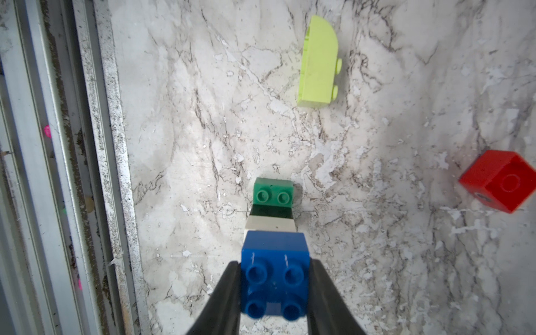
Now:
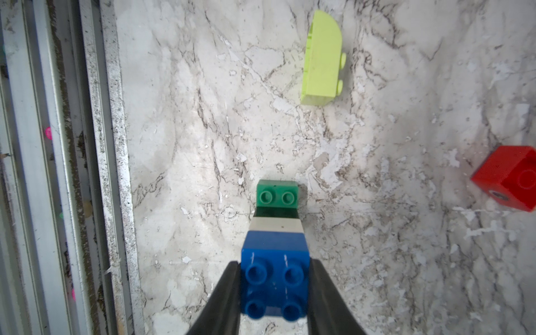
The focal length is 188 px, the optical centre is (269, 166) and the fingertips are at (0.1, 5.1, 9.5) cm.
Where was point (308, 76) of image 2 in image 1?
[304, 80]
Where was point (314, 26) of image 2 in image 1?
[310, 30]
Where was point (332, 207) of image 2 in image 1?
[325, 205]
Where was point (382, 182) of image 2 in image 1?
[374, 182]
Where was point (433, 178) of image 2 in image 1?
[423, 179]
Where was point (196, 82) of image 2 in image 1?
[194, 83]
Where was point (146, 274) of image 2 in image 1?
[149, 266]
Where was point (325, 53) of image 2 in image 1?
[321, 59]
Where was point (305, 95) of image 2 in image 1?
[301, 99]
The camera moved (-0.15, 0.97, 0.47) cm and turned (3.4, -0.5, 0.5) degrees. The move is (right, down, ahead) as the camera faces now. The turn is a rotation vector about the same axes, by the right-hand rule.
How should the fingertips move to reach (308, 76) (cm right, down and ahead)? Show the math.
Match in image 1: (304, 80)
Lens distortion: small
Without the rotation = (304, 80) rotated by (-3.4, 0.5, -0.5) degrees = (304, 93)
Disparity in y = 93 − 76 = 17 px
Pixels from centre = 93 − 166 = -73 px
Depth = (focal length × move down − pixels from centre × move ahead) ÷ disparity = (188 × 0.97 − (-73) × 0.47) ÷ 17 = (182.36 − (-34.31)) ÷ 17 = 216.67 ÷ 17 = 12.7 cm
Right of the camera ≈ 2.6 cm
Down from the camera ≈ -5.7 cm
From the fingertips = (right, down, depth) − fingertips = (2.6, -5.7, 12.7) − (0.1, 5.1, 9.5) = (2.5, -10.8, 3.2) cm
Is that point where the fingertips would close? no
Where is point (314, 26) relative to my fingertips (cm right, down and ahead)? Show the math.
Match in image 1: (310, 30)
Lens distortion: small
Without the rotation = (310, 30) rotated by (-3.4, 0.5, -0.5) degrees = (309, 46)
Disparity in y = 46 − 26 = 20 px
Pixels from centre = 46 − 166 = -120 px
Depth = (focal length × move down − pixels from centre × move ahead) ÷ disparity = (188 × 0.97 − (-120) × 0.47) ÷ 20 = (182.36 − (-56.4)) ÷ 20 = 238.76 ÷ 20 = 11.9 cm
Right of the camera ≈ 2.8 cm
Down from the camera ≈ -8.3 cm
From the fingertips = (right, down, depth) − fingertips = (2.8, -8.3, 11.9) − (0.1, 5.1, 9.5) = (2.7, -13.4, 2.4) cm
Is that point where the fingertips would close? no
